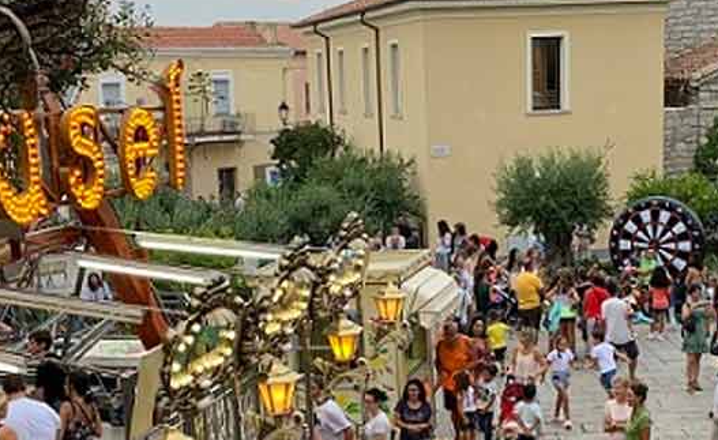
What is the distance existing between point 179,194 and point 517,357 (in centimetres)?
1263

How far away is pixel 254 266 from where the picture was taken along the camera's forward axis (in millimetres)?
16430

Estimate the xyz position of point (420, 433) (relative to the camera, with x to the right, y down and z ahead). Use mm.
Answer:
(567, 1976, 12307)

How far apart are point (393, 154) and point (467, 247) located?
30.7 ft

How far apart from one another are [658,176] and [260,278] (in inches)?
812

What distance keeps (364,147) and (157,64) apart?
19.6 meters

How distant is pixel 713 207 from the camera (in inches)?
1074

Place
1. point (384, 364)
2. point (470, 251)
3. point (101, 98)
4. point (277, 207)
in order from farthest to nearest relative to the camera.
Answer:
point (101, 98), point (277, 207), point (470, 251), point (384, 364)

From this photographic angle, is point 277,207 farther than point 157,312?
Yes

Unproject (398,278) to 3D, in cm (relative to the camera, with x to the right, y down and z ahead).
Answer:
(44, 65, 1479)

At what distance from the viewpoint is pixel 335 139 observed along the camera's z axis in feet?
119

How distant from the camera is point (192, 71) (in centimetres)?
5225

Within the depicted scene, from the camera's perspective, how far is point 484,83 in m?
30.6

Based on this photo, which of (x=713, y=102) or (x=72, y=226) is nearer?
(x=72, y=226)

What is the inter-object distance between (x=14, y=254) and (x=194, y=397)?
757 cm

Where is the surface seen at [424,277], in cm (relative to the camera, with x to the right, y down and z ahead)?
(77, 68, 1582)

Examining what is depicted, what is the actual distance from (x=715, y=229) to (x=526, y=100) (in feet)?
17.8

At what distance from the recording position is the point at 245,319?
27.7ft

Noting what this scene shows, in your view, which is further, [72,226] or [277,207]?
[277,207]

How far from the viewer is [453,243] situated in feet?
82.0

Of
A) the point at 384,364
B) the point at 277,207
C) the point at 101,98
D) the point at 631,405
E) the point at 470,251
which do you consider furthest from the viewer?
the point at 101,98

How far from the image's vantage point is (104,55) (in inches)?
263

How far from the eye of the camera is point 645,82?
30884mm
